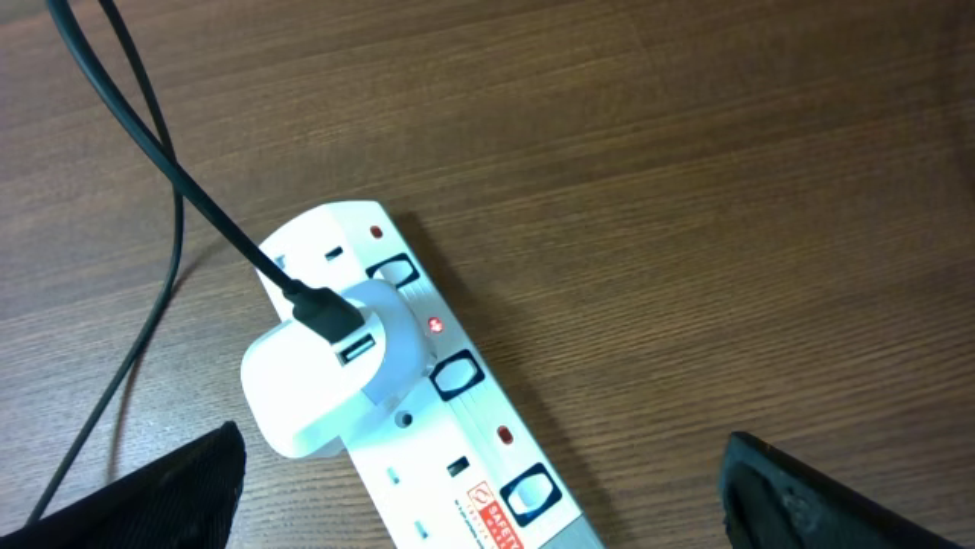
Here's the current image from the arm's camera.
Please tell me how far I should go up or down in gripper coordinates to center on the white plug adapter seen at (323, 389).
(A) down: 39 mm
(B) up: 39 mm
A
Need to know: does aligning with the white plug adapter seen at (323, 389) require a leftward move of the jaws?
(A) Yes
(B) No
A
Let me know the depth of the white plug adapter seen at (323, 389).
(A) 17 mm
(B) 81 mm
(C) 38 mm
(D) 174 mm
D
